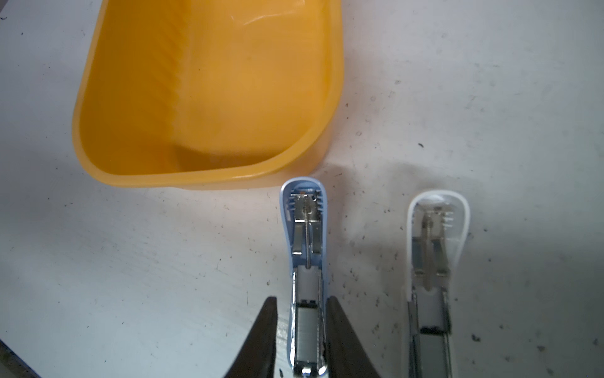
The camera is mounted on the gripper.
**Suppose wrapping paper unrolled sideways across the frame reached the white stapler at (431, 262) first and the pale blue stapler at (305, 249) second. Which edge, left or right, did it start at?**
right

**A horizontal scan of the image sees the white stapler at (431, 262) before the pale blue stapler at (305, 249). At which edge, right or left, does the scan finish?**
left

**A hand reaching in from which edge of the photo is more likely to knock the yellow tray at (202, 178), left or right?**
left

